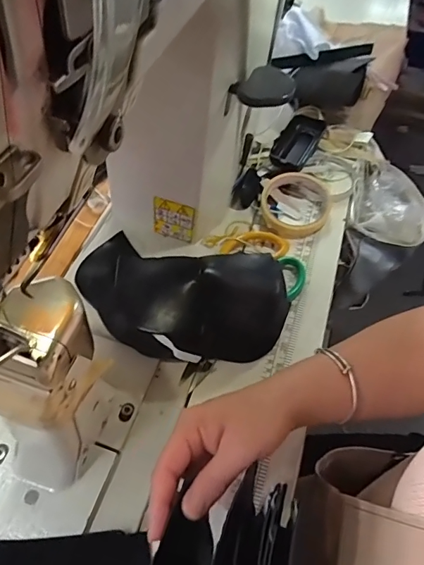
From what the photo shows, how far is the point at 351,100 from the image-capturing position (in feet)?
2.242

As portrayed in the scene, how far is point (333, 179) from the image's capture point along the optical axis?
610 millimetres

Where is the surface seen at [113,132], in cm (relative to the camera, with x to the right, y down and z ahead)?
(-3.7, -5.6, 16.5)

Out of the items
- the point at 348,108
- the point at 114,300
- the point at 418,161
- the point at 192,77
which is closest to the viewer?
the point at 192,77

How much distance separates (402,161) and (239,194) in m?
1.425

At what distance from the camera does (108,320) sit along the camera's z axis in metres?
0.418

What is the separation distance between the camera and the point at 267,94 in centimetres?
39.1

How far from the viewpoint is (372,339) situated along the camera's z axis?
1.295ft

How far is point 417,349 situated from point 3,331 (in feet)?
1.061

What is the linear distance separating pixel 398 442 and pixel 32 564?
39.0 cm

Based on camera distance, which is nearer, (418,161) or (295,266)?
(295,266)

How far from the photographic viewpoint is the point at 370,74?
737 mm

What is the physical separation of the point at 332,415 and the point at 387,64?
66.7cm

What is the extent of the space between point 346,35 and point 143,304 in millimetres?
710

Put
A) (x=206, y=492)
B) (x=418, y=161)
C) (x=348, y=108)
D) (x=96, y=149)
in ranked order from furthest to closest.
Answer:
1. (x=418, y=161)
2. (x=348, y=108)
3. (x=206, y=492)
4. (x=96, y=149)

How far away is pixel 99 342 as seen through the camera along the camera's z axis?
17.25 inches

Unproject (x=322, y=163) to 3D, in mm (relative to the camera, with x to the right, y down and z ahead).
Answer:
(156, -167, 621)

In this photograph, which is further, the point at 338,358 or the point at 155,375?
the point at 155,375

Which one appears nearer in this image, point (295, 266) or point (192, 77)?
point (192, 77)

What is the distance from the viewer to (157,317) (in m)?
0.399

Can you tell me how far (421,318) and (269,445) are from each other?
0.630ft

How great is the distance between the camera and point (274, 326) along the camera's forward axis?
0.442m

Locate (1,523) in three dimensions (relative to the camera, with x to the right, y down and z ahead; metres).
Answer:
(-0.164, 0.186, 0.342)
